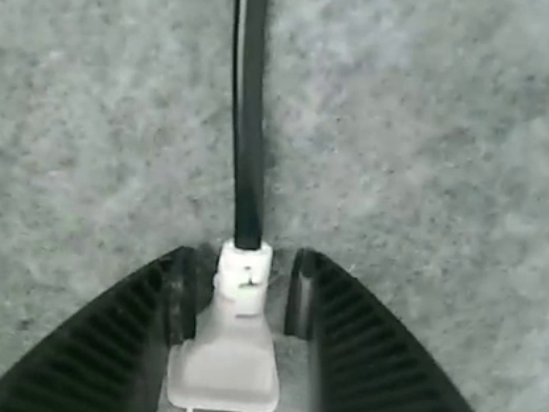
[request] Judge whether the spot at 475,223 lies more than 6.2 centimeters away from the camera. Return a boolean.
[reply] True
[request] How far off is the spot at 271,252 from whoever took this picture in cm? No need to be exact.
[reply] 11 centimeters.
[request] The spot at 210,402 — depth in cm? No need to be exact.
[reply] 12 centimeters.
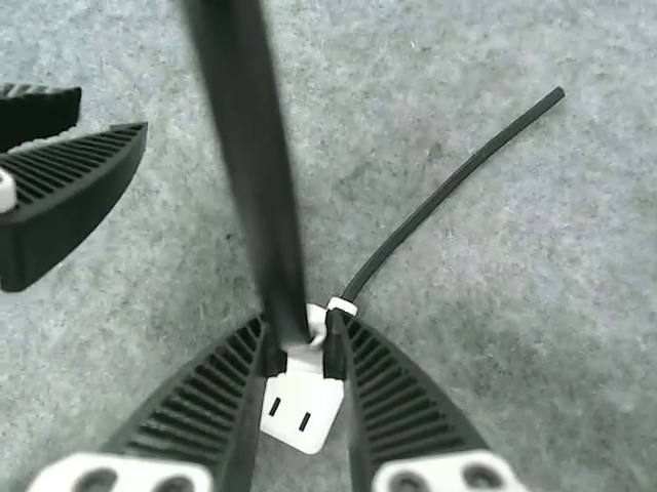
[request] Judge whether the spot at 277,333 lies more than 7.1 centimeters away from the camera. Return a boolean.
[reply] True
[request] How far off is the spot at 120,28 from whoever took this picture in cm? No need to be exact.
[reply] 25 centimeters.
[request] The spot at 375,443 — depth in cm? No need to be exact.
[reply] 8 centimeters.
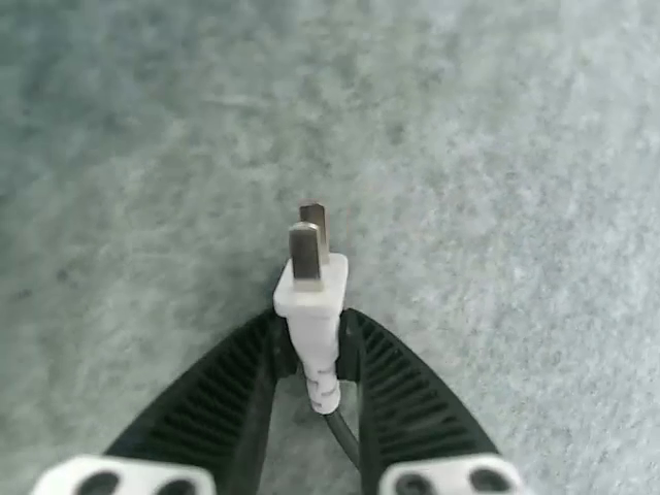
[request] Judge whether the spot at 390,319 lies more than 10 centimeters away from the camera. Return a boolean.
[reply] True
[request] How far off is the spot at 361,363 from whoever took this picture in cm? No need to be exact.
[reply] 11 centimeters.
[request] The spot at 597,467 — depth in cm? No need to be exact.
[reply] 19 centimeters.
